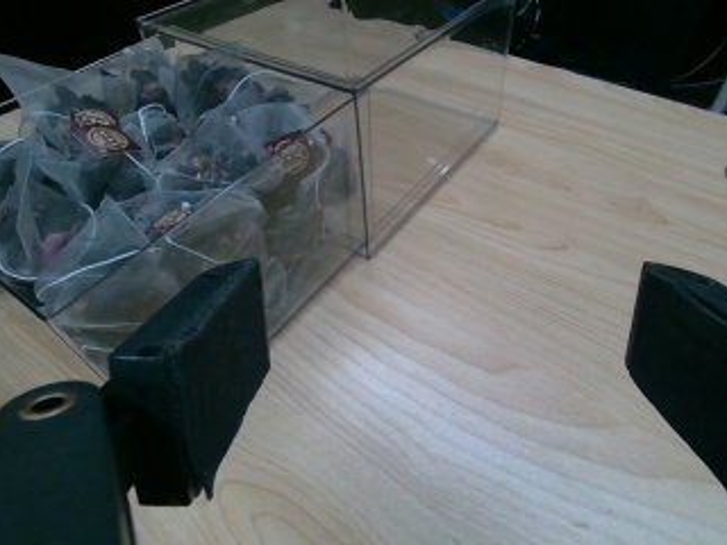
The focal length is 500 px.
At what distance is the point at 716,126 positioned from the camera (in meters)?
0.390

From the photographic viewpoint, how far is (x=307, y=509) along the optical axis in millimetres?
205

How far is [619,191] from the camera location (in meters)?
0.336

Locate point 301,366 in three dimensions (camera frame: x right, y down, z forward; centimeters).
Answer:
(-3.1, 4.8, 25.3)

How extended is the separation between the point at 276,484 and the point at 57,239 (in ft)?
0.431

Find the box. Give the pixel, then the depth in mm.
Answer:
(255, 146), 220 mm

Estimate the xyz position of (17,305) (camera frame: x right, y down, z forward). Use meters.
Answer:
(-0.194, 0.018, 0.294)

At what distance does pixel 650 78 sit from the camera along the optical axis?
1.526m

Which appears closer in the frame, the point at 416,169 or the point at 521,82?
the point at 416,169

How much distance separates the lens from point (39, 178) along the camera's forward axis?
0.210m

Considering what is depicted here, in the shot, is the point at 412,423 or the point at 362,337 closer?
the point at 412,423

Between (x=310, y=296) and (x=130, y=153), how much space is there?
112 mm

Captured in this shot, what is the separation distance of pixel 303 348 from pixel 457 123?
0.606 ft

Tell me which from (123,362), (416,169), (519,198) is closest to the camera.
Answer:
(123,362)

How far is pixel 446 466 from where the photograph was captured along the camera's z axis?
0.213 m

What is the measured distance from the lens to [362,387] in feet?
0.797

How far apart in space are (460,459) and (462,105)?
0.224m

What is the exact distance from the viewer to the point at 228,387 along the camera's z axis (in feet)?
0.265
